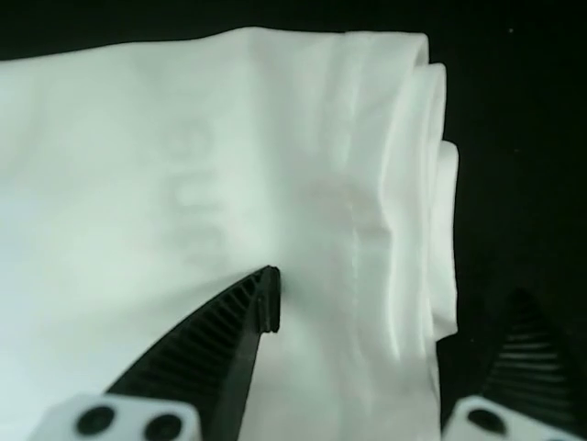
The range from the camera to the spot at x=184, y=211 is 6.1 in.
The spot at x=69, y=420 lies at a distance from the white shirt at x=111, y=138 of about 4.2 in.
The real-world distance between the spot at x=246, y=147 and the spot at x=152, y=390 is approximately 3.7 in.
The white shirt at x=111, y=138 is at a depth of 6.1 in.
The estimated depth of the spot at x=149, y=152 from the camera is 6.1 in.
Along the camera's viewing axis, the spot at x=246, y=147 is 6.1 in out.
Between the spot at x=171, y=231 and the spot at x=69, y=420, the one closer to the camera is the spot at x=69, y=420.
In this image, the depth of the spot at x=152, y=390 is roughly 3.5 in.
